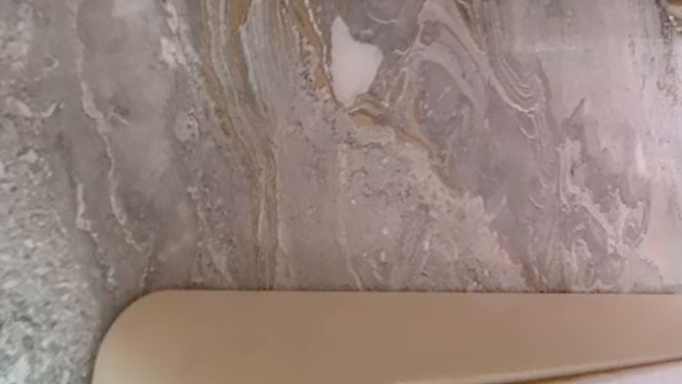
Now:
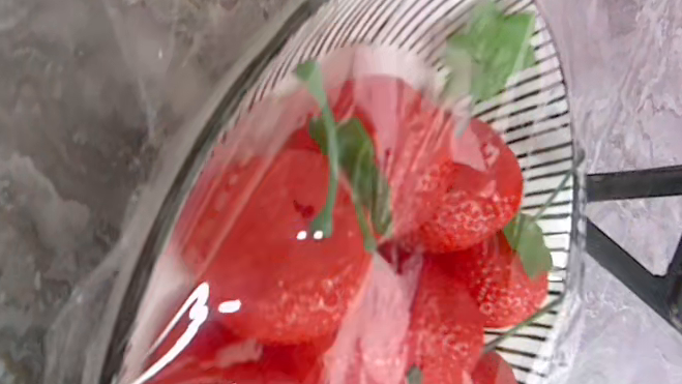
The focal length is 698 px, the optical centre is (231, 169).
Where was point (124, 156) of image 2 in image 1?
out of view
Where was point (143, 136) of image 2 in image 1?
out of view
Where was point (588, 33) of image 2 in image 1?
out of view
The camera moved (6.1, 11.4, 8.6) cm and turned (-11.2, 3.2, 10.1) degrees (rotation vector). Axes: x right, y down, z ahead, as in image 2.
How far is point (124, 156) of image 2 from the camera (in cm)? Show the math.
In image 1: out of view, so can't triangulate
Depth by eye ≈ 15.2 cm
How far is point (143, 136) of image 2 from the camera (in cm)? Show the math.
In image 1: out of view, so can't triangulate
Depth by eye ≈ 15.6 cm
